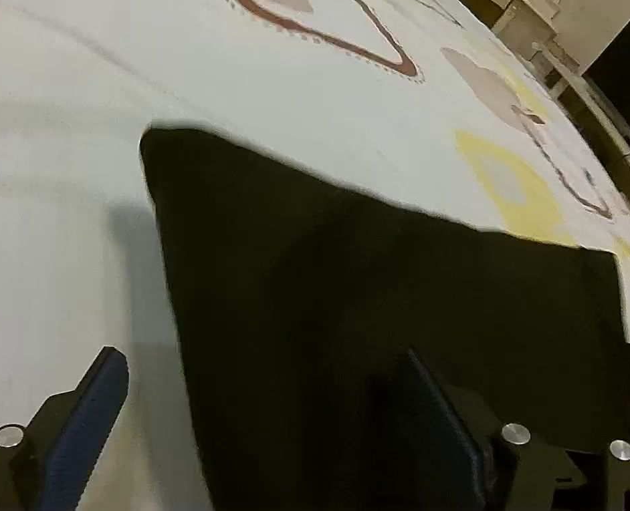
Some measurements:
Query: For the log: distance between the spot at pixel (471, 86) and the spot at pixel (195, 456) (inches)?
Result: Around 22.9 in.
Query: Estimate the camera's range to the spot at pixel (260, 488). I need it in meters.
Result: It's roughly 0.100 m from the lens.
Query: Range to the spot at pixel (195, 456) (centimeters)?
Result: The depth is 12.1 cm.
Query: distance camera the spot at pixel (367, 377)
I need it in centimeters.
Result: The camera is 12.4 cm from the spot at pixel (367, 377).
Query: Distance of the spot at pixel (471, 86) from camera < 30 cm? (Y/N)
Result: N
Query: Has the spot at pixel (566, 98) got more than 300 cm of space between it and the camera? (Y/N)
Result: N
